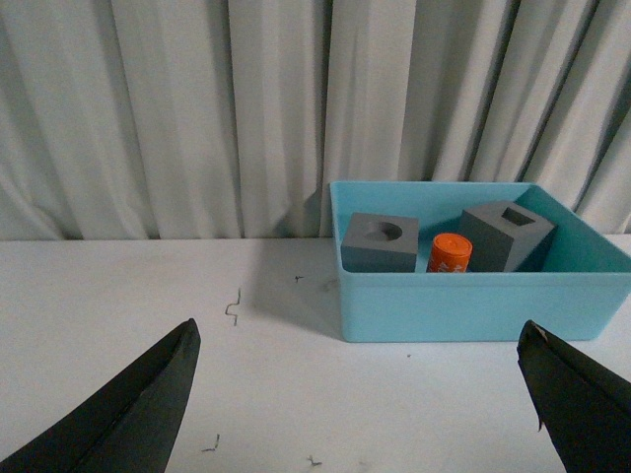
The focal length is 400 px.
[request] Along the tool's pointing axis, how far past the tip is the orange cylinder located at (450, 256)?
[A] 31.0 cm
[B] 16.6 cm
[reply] A
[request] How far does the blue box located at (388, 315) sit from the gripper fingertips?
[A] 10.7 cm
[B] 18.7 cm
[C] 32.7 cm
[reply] C
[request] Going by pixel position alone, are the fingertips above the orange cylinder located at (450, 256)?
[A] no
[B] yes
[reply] A
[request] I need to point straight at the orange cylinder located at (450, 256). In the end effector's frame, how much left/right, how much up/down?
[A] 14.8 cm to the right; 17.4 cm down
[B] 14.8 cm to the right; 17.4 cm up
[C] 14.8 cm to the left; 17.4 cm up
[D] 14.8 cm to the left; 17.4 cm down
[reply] A
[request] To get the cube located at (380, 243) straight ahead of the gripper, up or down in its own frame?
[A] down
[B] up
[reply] A
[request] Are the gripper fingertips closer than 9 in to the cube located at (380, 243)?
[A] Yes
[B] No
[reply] B
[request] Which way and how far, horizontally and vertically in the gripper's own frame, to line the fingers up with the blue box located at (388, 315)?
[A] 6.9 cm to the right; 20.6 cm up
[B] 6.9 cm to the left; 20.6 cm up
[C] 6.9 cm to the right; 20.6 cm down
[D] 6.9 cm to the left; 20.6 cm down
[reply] C
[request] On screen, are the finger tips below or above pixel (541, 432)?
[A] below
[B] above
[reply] B
